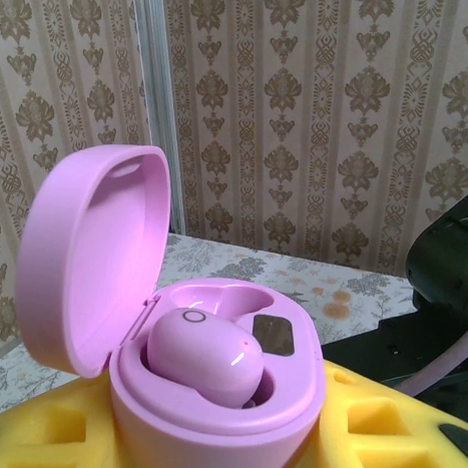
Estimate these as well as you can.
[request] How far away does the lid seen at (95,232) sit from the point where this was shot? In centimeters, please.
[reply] 7.9
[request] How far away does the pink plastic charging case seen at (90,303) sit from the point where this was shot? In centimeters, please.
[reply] 7.8
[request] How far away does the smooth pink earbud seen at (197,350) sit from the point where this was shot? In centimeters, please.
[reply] 6.1
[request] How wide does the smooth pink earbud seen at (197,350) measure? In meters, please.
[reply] 0.012
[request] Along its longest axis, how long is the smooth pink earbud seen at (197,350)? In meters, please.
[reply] 0.020
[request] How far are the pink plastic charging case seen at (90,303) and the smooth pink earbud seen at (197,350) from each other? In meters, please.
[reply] 0.028
